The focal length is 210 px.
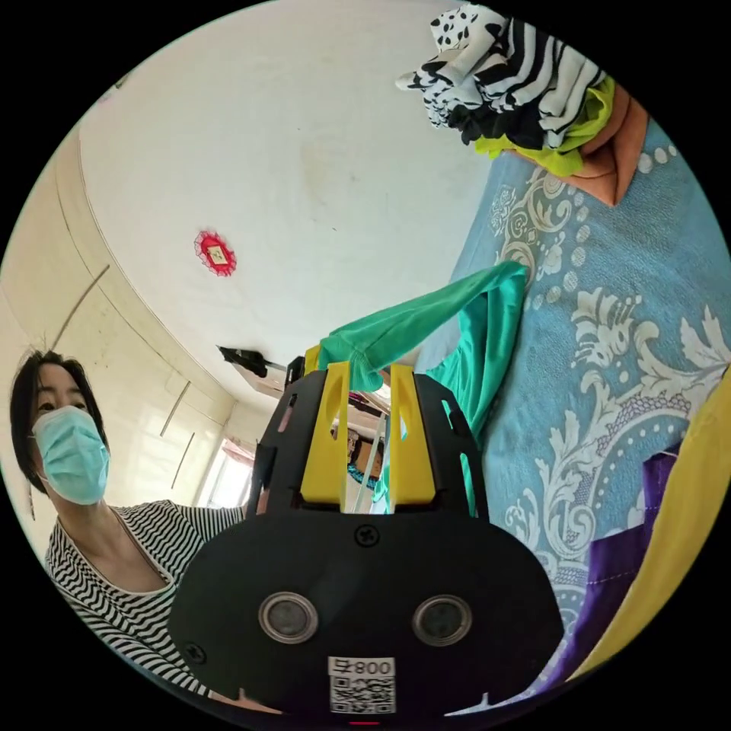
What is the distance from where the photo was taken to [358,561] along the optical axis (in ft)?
0.131

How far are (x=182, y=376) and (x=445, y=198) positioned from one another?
5.072 meters

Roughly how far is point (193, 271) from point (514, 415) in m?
2.370

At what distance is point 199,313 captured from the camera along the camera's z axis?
2.020 meters

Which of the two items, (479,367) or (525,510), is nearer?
(525,510)

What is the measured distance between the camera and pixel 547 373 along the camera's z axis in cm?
22.6

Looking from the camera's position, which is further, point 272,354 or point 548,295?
point 272,354

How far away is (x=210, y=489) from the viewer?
4.322m

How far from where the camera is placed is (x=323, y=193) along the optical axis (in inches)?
30.27

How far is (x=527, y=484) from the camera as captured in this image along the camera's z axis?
20.3 cm

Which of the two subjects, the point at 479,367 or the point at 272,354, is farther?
the point at 272,354

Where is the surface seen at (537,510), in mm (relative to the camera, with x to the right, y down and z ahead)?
(191, 157, 167)

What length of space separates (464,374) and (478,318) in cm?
16.1

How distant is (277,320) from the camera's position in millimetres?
1735

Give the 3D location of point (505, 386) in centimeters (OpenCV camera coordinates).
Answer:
(24.0, 2.4, 33.6)

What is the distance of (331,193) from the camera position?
76.5 cm

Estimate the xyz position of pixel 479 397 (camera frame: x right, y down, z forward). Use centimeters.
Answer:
(22.0, 5.0, 39.7)

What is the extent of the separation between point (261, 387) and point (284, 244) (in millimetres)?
3503

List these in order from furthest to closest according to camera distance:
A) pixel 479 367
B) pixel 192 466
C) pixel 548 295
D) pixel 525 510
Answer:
pixel 192 466 > pixel 479 367 > pixel 548 295 > pixel 525 510

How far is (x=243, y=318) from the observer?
186.8cm

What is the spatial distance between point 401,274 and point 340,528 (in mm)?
1185

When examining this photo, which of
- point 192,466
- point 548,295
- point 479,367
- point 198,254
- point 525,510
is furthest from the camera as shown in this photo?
point 192,466

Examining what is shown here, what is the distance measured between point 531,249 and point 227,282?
6.442 ft
